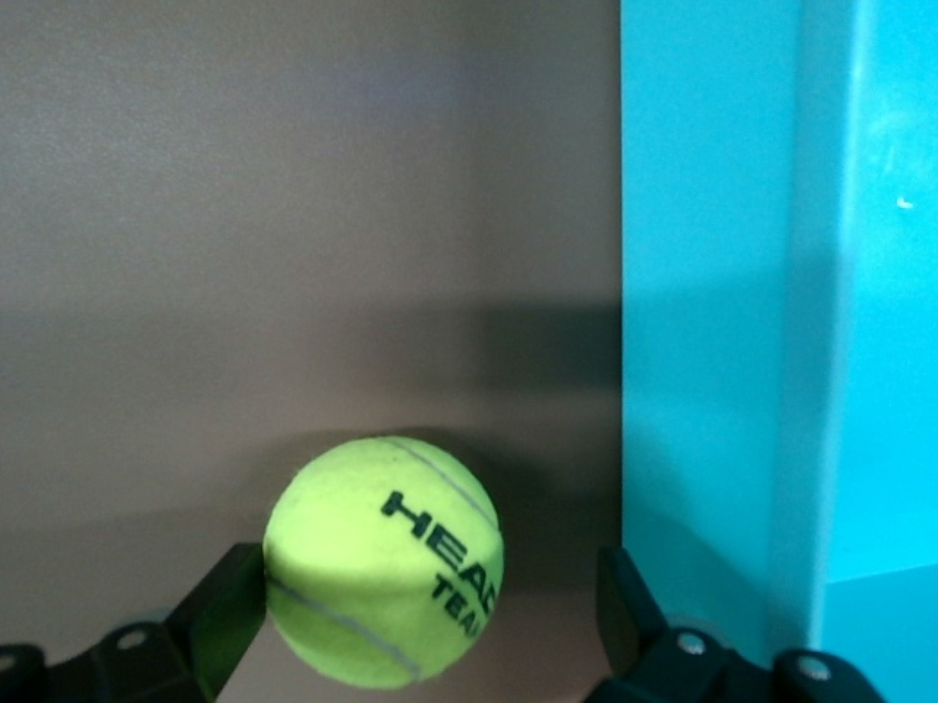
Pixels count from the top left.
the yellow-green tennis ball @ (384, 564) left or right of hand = left
